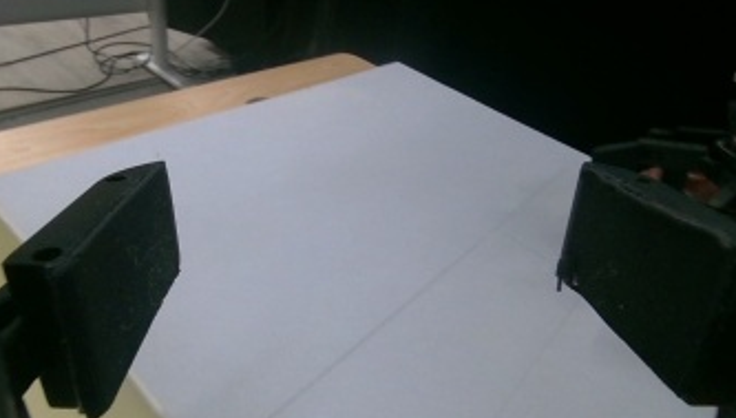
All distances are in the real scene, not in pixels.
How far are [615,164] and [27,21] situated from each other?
1852 mm

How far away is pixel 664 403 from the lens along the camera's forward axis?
0.328m

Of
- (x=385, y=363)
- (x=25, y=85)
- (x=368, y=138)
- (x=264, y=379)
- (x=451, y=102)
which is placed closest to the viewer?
(x=264, y=379)

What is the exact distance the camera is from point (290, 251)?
36.2 cm

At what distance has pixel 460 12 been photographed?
1.363 metres

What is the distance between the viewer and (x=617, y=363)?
0.348 meters

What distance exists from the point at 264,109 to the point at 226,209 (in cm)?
19.2

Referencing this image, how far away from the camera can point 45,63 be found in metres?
1.873

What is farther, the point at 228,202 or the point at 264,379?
the point at 228,202

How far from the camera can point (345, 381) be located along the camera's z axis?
28.0cm

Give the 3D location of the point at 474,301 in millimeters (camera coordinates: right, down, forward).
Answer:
(80, 70, 364)

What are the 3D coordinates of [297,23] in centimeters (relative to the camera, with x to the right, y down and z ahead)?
(-26.3, -68.5, 178.0)

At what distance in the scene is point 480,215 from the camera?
18.38 inches

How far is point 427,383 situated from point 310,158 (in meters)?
0.261

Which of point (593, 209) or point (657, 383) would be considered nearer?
point (593, 209)

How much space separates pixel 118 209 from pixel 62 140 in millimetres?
457

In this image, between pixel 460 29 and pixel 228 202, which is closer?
pixel 228 202

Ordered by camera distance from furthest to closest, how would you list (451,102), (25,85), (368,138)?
(25,85), (451,102), (368,138)

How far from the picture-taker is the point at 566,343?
0.352 meters

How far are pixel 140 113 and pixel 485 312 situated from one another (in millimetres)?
414

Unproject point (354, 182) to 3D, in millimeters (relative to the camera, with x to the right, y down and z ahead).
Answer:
(-13, -25, 461)

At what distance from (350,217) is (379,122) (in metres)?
0.202

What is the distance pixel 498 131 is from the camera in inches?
25.03
